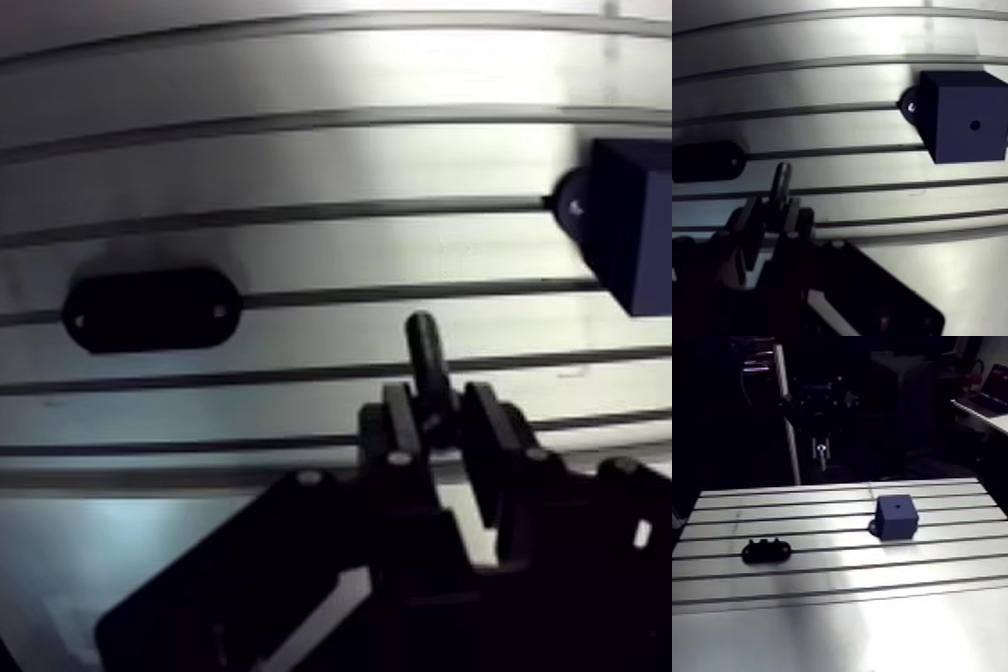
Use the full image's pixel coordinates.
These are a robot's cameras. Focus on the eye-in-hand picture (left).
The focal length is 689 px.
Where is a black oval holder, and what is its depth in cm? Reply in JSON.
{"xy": [150, 309], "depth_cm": 36.9}
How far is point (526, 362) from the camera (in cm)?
40.7
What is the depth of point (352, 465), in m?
0.441
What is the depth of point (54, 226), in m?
0.361
